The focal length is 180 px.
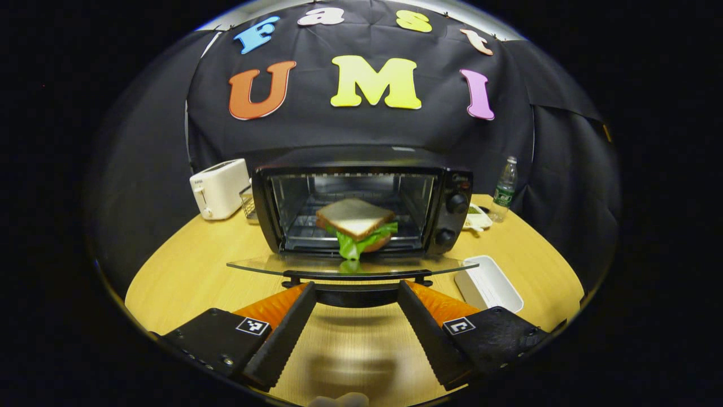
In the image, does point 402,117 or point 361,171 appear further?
point 402,117

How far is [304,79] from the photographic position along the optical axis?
463 mm

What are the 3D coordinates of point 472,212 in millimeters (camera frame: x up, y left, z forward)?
(-12, -313, 431)

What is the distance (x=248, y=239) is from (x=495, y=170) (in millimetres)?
937

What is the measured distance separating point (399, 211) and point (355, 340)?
282 mm

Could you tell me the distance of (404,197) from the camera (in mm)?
385

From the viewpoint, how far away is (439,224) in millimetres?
254

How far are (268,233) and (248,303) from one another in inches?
5.36

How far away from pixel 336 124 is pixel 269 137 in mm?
248

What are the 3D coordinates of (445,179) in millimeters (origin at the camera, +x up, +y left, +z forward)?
(44, -115, 221)

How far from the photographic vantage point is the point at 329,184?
1.545 feet

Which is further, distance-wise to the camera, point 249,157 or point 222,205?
point 249,157

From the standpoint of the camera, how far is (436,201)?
0.242 metres

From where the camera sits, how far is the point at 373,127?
1.814ft

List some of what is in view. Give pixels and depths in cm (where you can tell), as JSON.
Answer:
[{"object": "white rectangular tray", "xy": [489, 285], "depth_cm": 20.8}, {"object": "oven door", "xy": [350, 265]}, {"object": "electric oven", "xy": [361, 160], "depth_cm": 23.4}, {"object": "counter", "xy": [186, 271]}, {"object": "water bottle", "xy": [504, 188]}, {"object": "white toaster", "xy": [219, 187], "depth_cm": 36.3}]

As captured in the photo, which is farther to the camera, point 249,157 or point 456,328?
point 249,157

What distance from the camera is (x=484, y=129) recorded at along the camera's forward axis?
0.541 meters

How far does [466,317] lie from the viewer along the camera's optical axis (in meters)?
0.066
